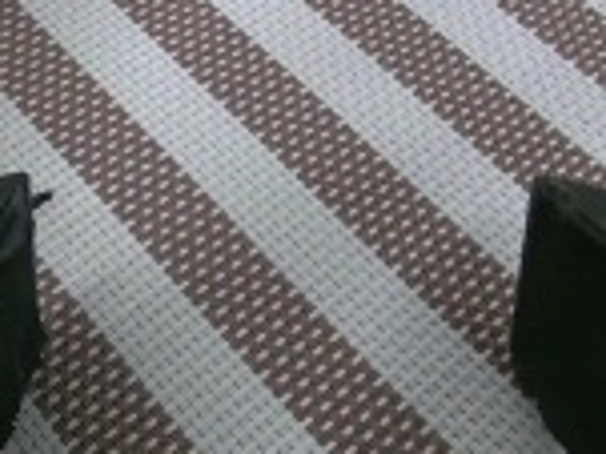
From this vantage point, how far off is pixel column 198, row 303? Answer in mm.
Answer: 109 millimetres
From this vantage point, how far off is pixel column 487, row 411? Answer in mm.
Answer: 107 millimetres
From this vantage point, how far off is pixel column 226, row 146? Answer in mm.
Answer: 121 millimetres
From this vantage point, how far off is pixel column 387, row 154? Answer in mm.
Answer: 123 millimetres
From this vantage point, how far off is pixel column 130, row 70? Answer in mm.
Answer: 126 millimetres
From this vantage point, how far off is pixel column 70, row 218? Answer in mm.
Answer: 113 millimetres
